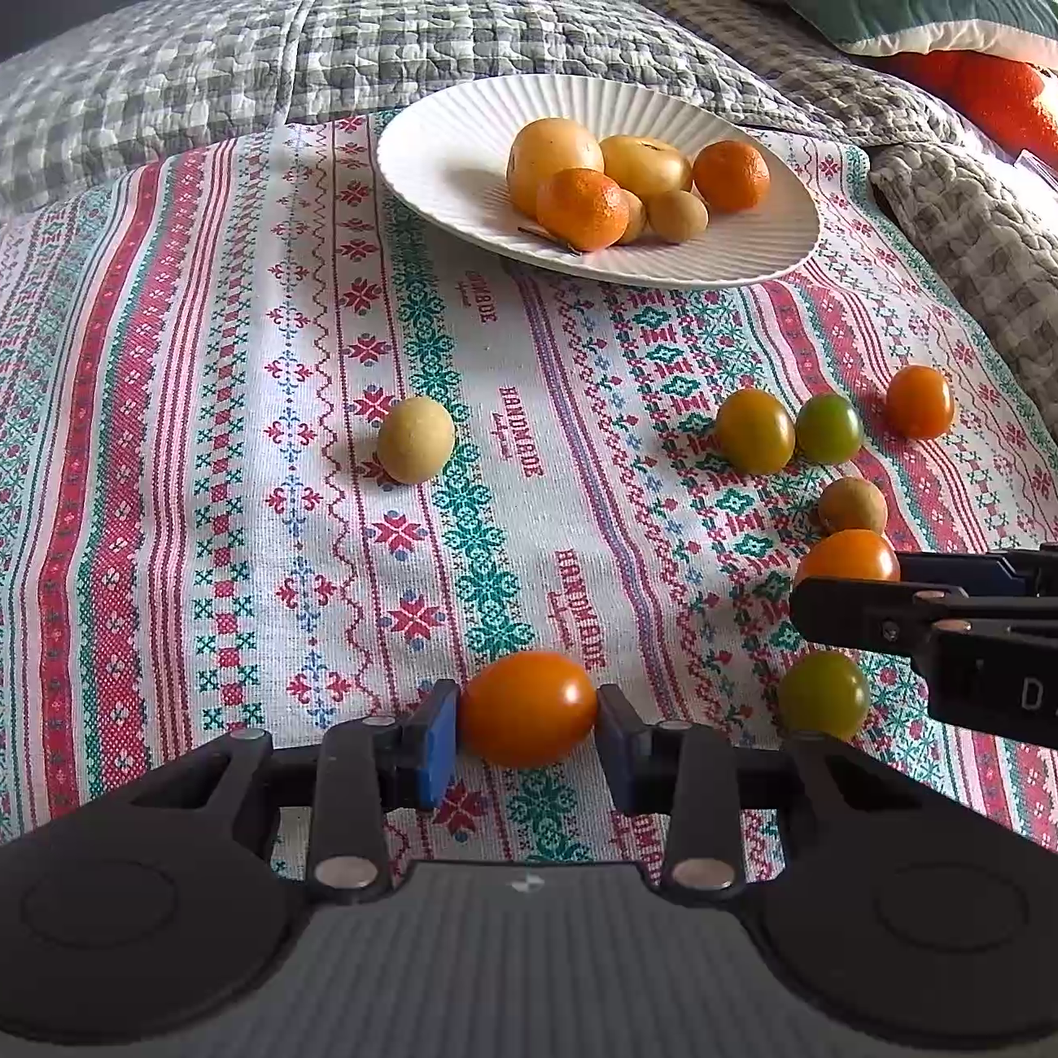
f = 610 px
Query: Viewing this photo upside down, on which side of the orange tomato at pixel column 529, row 706 does the tan fruit at pixel column 852, row 505 appear: left or right?
a: left
b: right
Result: a: left
Query: If the wrist rolled 180 degrees so the camera is upside down, would the pale round fruit at pixel column 417, row 440 show up to the left or right of the yellow-green tomato at pixel column 754, row 430?
a: right
b: left
Result: a: right
Query: To hold on to the yellow-green tomato at pixel column 754, row 430 for as long as possible while panning, which way should the camera go, right or left?
a: left
b: right
Result: b: right
Query: Is the green tomato at pixel column 824, row 694 closest to the left or right edge of the photo?
a: right
b: left
Result: a: right
Query: Would the green tomato at pixel column 824, row 694 appear on the right or left if this photo were shown unmirrored?
a: right
b: left
Result: a: right
